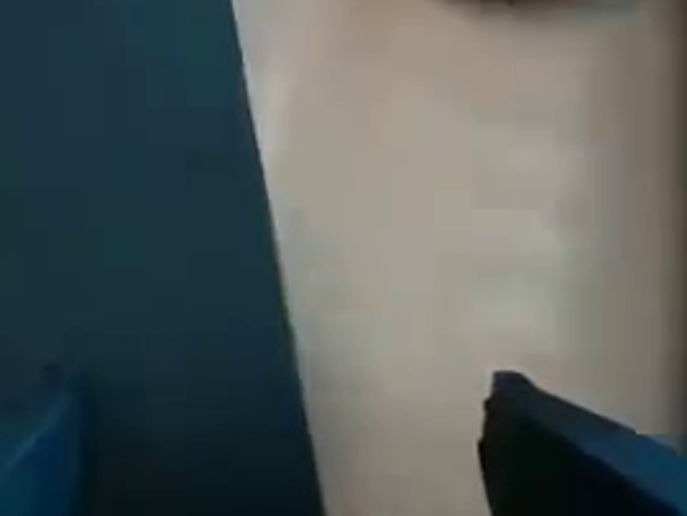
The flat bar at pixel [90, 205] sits 11.5 cm from the camera.
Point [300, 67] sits 13.5 cm from the camera.
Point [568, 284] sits 13.8 cm from the camera.
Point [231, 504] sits 10.8 cm from the camera.
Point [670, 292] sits 14.2 cm from the camera.
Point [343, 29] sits 13.9 cm from the camera.
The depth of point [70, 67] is 12.0 cm.
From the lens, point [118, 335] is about 11.1 cm away.
